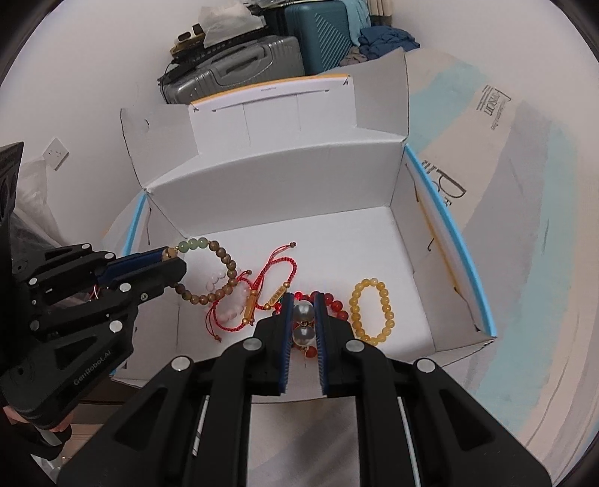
Is it more than 0.15 m from the camera to pixel column 257, row 259? Return JSON.

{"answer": true}

Between pixel column 429, row 219 and pixel column 176, row 343, what's the distance? Give it in m. Return JSON.

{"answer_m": 0.344}

How much distance lies between pixel column 257, row 259 and pixel column 459, row 160, point to point? Give it in m. Return JSON.

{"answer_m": 0.425}

